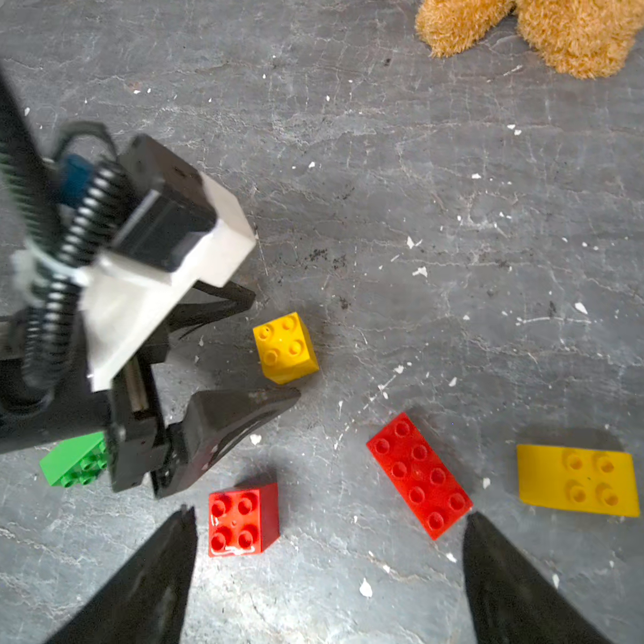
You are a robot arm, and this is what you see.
Determine the axial distance between the fingertips and the wider red studded brick located at (x=435, y=497). Measure in centimeters. No need to be exact. Digits only. Answer: 9
Determine the axial distance between the fingertips and the green brick located at (x=74, y=463). Measure in centimeters. No need to be exact. Digits only. Answer: 11
The wider red studded brick located at (x=435, y=497) on the left side of the tool? Return a boolean. Answer: False
